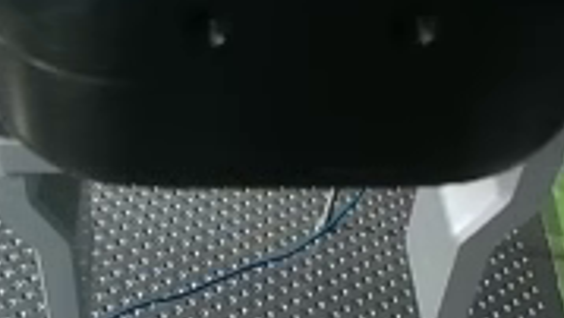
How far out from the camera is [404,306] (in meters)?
0.752

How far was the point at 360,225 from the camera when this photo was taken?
0.836 meters

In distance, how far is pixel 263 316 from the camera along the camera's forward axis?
0.709m

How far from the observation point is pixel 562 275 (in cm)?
83.2

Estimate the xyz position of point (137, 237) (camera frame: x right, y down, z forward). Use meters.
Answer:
(-0.115, 0.062, 0.758)

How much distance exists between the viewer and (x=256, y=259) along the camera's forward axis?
0.766 meters

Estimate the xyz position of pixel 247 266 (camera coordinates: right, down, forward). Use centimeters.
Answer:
(-2.7, 8.4, 75.6)

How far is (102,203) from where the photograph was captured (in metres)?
0.785

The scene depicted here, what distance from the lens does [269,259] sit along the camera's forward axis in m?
0.769

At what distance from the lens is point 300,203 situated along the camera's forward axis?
2.768ft

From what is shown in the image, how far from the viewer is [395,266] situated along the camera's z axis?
0.794 metres
